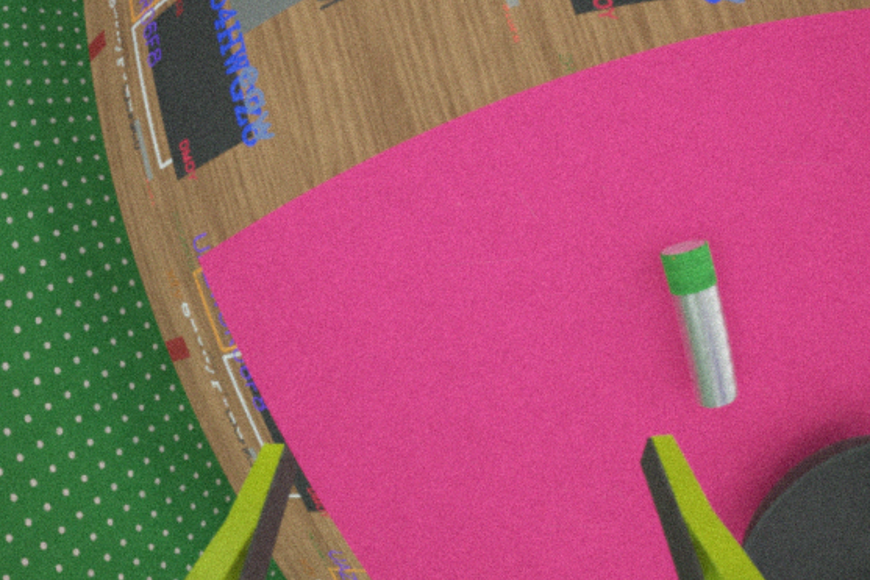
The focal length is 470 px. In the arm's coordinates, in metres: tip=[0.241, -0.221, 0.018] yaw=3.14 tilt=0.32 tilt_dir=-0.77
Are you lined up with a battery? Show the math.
Battery: pixel (702, 322)
Going straight down, the gripper lands at: (522, 320)
Error right in the picture ≈ 0.077 m
Error up in the picture ≈ 0.010 m
Picture right, in the arm's axes = (cos(yaw), sin(yaw)) = (cos(3.14), sin(3.14)) = (-1.000, 0.002)
Picture up, in the arm's axes = (-sin(yaw), cos(yaw)) = (-0.002, -1.000)
Move = error right * picture right + error up * picture up = 0.077 * (-1.000, 0.002) + 0.010 * (-0.002, -1.000) = (-0.077, -0.010) m
Target = tip + move = (0.241, -0.221) + (-0.077, -0.010) = (0.164, -0.231) m
Length of the move = sqrt((-0.077)^2 + (-0.010)^2) = 0.078 m
Lined up (within 0.02 m)? 0.078 >= 0.02, so no
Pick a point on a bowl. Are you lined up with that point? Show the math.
Bowl: pixel (839, 521)
Going straight down, the gripper lands at: (522, 320)
Error right in the picture ≈ 0.200 m
Error up in the picture ≈ -0.108 m
Picture right, in the arm's axes = (cos(yaw), sin(yaw)) = (cos(3.14), sin(3.14)) = (-1.000, 0.002)
Picture up, in the arm's axes = (-sin(yaw), cos(yaw)) = (-0.002, -1.000)
Move = error right * picture right + error up * picture up = 0.200 * (-1.000, 0.002) + (-0.108) * (-0.002, -1.000) = (-0.200, 0.108) m
Target = tip + move = (0.241, -0.221) + (-0.200, 0.108) = (0.041, -0.113) m
Length of the move = sqrt((-0.200)^2 + 0.108^2) = 0.227 m
Lined up (within 0.02 m)? 0.227 >= 0.02, so no
